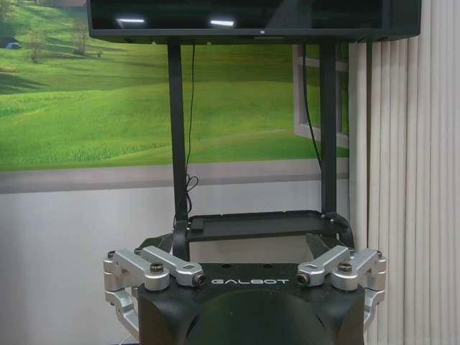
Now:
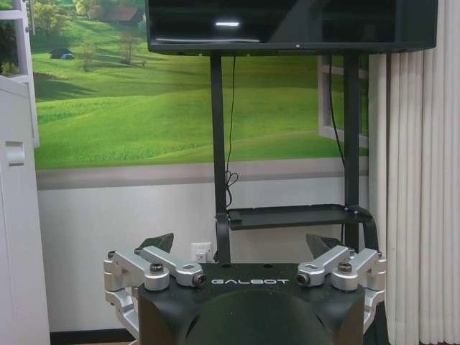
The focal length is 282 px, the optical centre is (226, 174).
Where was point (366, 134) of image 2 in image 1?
[346, 133]
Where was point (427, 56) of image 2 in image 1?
[411, 45]
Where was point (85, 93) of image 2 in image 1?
[34, 86]
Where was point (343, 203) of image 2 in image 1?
[319, 210]
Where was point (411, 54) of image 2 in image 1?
[394, 44]
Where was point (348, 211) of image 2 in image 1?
[325, 219]
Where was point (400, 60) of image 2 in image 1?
[382, 49]
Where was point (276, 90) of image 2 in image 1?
[246, 85]
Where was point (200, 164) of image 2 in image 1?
[163, 166]
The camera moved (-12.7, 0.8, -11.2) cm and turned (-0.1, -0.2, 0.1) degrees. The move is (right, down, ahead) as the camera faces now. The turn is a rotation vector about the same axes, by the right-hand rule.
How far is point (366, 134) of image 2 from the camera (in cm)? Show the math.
Match in image 1: (346, 133)
Lens distortion: small
Corrected for the turn = (346, 133) rotated by (0.1, 0.2, -0.1) degrees = (347, 132)
Parallax in x = 347 - 366 = -19 px
Pixels from centre = 347 - 226 = 121 px
Depth = (focal length * move right - pixels from centre * move ahead) / parallax = (282 * (-12.7) - 121 * (-11.2)) / (-19) = (-3581.4 - (-1355.2)) / (-19) = -2226.2 / (-19) = 117.2 cm
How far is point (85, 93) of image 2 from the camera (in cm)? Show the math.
Match in image 1: (34, 86)
Lens distortion: small
Corrected for the turn = (34, 86) rotated by (0.1, 0.2, -0.1) degrees = (35, 86)
Parallax in x = 35 - 85 = -50 px
Pixels from centre = 35 - 226 = -191 px
Depth = (focal length * move right - pixels from centre * move ahead) / parallax = (282 * (-12.7) - (-191) * (-11.2)) / (-50) = (-3581.4 - 2139.2) / (-50) = -5720.6 / (-50) = 114.4 cm
